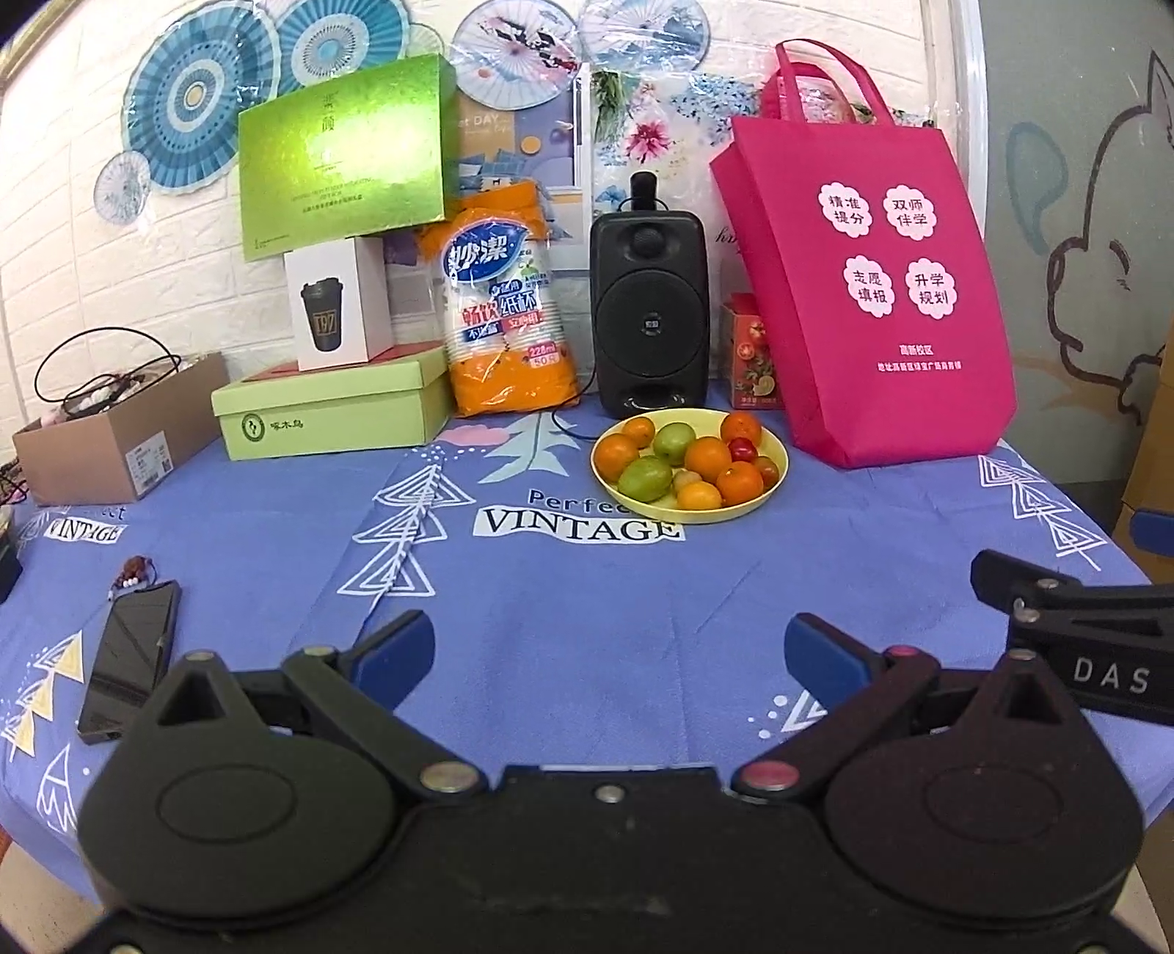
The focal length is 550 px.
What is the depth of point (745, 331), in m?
0.579
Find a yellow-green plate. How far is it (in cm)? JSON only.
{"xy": [768, 445], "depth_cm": 51.9}
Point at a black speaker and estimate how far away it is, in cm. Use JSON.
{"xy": [650, 276], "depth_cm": 54.1}
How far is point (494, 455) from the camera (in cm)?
55.2
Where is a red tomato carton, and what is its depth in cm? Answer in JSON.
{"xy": [743, 356], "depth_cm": 59.2}
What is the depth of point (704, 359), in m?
0.584
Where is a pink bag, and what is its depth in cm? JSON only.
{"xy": [853, 220], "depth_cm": 51.5}
